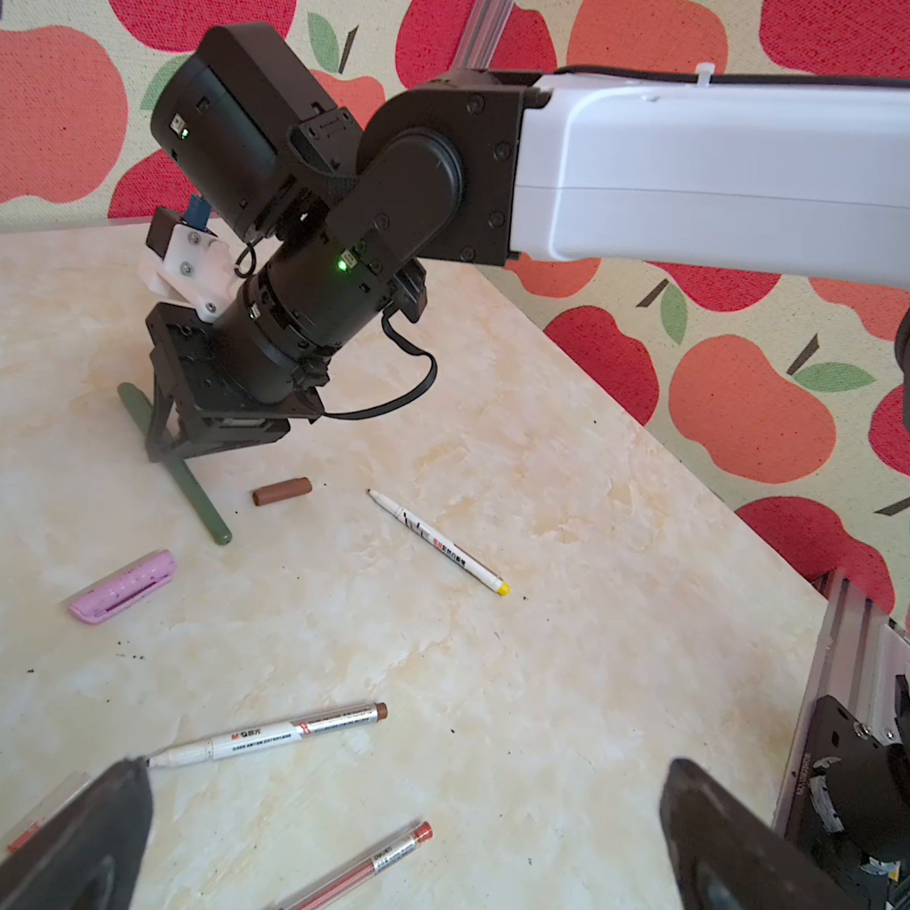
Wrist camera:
Question: If a divider is placed between the dark green pen at (198, 495) and the red pen at (337, 882), on which side of it in the image does the red pen at (337, 882) end up, right or left?
Answer: right

Question: To list the dark green pen at (198, 495) after the red pen at (337, 882) when naming things across the image from one edge to the other, which edge, left or right, do you begin at?
Answer: right

Question: If you read the image row by row starting at the bottom edge, which of the white-and-brown pen at (268, 736) or the red pen at (337, 882) comes up first?
Answer: the red pen

